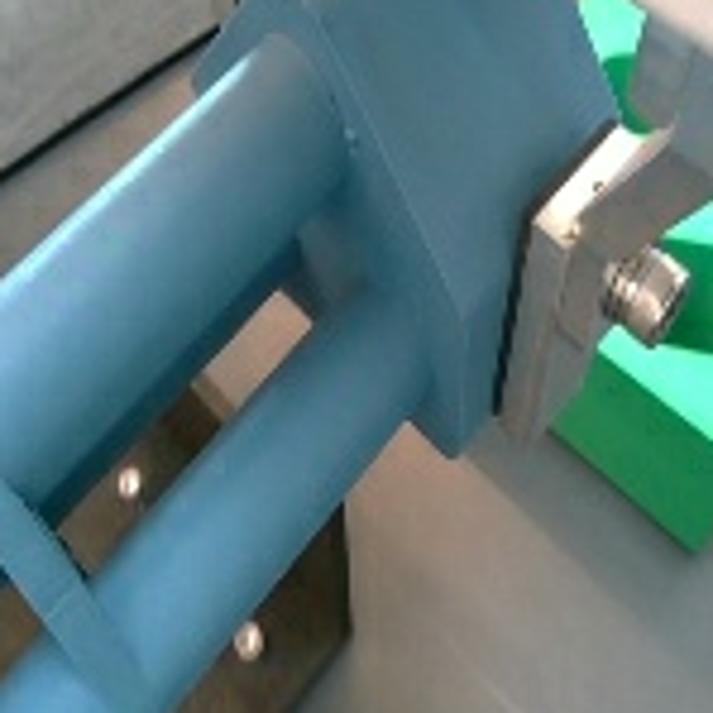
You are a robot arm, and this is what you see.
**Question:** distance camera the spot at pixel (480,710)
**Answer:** 26.6 centimeters

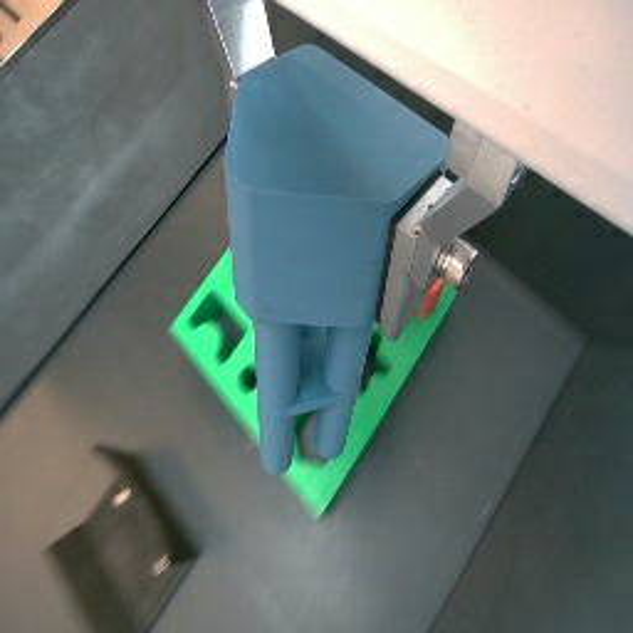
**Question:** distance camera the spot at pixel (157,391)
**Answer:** 47.5 centimeters

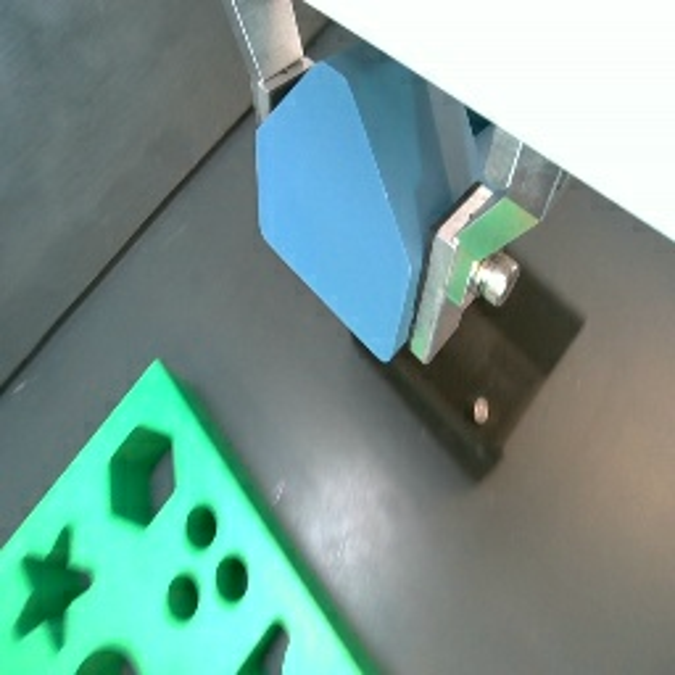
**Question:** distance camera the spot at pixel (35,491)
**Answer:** 33.9 centimeters

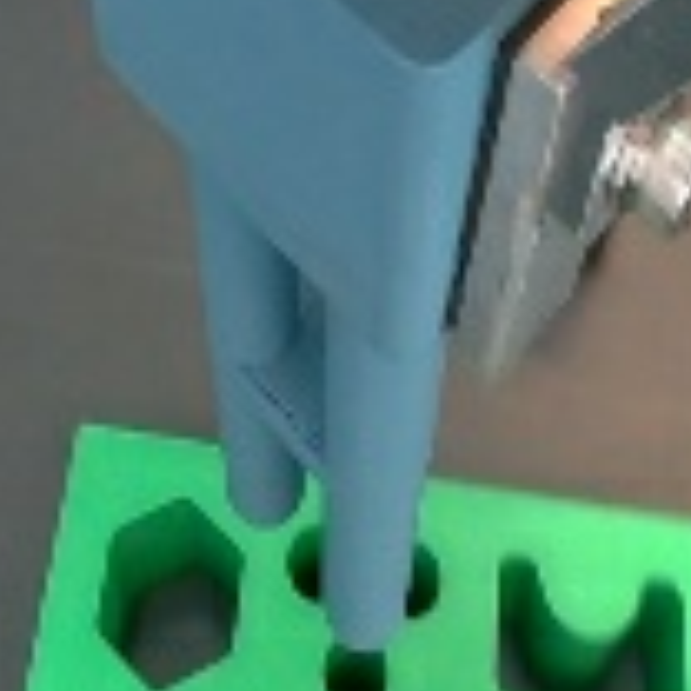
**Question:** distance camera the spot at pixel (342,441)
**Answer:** 18.7 centimeters

